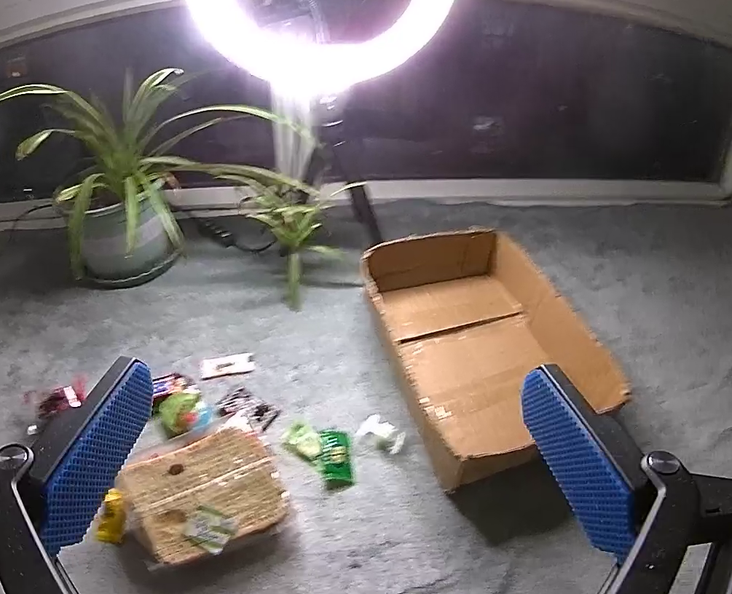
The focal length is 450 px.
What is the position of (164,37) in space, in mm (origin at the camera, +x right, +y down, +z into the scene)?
(-273, -349, 492)

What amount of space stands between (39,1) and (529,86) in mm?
721

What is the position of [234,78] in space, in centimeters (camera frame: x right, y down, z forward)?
(-18.0, -29.8, 54.5)

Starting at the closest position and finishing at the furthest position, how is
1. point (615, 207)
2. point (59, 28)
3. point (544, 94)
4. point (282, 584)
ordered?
1. point (282, 584)
2. point (59, 28)
3. point (544, 94)
4. point (615, 207)

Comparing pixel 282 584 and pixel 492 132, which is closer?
pixel 282 584

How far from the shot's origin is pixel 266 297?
0.51m

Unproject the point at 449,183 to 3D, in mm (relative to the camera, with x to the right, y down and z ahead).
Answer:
(133, -175, 680)

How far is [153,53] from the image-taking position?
1.657ft

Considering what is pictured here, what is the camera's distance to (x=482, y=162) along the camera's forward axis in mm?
673

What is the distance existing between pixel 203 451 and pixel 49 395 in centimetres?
18.2

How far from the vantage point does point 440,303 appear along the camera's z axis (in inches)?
19.38

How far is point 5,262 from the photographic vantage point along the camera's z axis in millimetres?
535

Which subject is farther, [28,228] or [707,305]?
[28,228]

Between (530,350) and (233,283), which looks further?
(233,283)

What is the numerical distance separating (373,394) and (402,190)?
371 millimetres

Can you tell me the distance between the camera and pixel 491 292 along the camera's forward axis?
1.656 ft

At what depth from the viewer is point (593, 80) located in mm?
586

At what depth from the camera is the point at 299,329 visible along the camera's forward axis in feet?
1.53

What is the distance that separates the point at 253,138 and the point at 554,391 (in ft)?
1.98

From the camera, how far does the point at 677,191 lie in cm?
70.5

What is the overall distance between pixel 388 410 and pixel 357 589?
0.17m

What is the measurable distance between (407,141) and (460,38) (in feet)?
0.58

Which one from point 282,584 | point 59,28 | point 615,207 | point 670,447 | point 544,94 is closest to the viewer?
point 282,584
